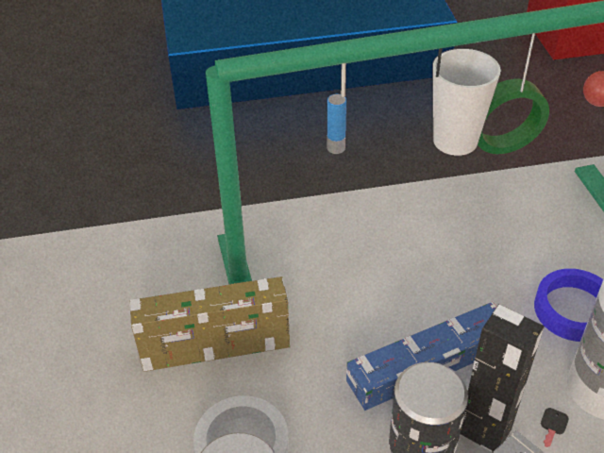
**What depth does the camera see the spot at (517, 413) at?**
94.4 cm

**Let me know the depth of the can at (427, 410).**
82.3 cm

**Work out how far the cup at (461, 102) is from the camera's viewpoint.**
93.1 cm

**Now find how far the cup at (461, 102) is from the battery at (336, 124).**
14.4 cm

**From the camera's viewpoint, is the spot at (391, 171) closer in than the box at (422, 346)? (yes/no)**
no

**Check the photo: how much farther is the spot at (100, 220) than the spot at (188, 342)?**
128.9 cm

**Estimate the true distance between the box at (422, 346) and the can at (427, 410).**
14.7 cm

